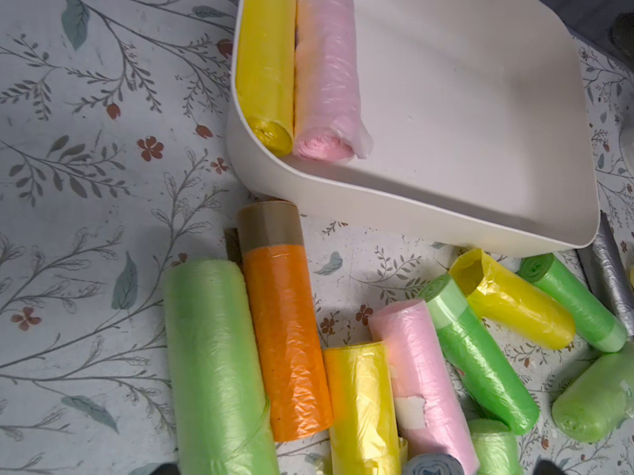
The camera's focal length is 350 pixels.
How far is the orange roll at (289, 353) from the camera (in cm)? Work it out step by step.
Real span ≈ 14.5 cm
Edge pixels: (264, 202), (304, 437)
Span in the image = √((304 − 264)² + (437 − 202)²) = 238 px
Depth = focal length × real span / span in the image = 350 × 14.5 / 238 = 21.3 cm
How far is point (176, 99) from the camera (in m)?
0.26
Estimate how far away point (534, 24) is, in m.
0.39
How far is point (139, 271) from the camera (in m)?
0.23
